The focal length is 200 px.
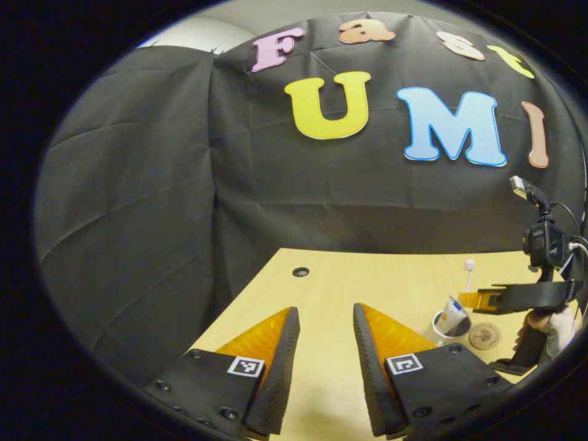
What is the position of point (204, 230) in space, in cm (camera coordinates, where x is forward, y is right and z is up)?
(91.5, -45.0, -5.3)

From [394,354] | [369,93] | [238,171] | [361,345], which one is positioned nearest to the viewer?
[394,354]

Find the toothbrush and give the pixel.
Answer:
(469,268)

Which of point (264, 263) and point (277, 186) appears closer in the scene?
point (277, 186)

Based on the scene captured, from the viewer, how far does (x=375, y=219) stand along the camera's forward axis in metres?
0.687

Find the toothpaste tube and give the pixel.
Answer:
[453,306]

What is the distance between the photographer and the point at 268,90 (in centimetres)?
71.6

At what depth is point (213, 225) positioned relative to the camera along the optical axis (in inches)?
39.02

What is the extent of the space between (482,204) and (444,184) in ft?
0.625

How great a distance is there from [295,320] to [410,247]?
27.25 inches

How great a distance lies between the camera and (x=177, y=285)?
0.735 m

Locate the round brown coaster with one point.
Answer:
(484, 336)

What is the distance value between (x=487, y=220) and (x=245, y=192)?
41.83 inches

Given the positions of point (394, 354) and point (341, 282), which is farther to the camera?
point (341, 282)

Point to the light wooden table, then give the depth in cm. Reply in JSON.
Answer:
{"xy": [380, 285], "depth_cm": 53.0}

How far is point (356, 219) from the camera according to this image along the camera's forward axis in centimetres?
72.0

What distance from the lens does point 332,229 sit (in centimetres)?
77.6

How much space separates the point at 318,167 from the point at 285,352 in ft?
2.394

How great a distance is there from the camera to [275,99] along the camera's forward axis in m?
0.717

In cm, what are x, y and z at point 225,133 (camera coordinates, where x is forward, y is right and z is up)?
(86.5, -36.4, 49.2)

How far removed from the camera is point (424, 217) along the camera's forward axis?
0.599m
